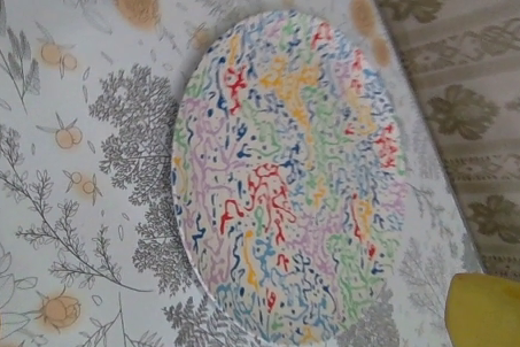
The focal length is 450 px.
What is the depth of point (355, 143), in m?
0.394
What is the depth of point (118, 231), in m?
0.262
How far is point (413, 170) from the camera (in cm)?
45.3
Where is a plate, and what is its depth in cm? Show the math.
Location: (287, 175)
Edge pixels: (289, 12), (289, 344)
Apparent size = 344 - 12 = 332 px
Physical size ~ 24.7 cm
Depth = focal length * physical size / apparent size = 450 * 24.7 / 332 = 33.5 cm
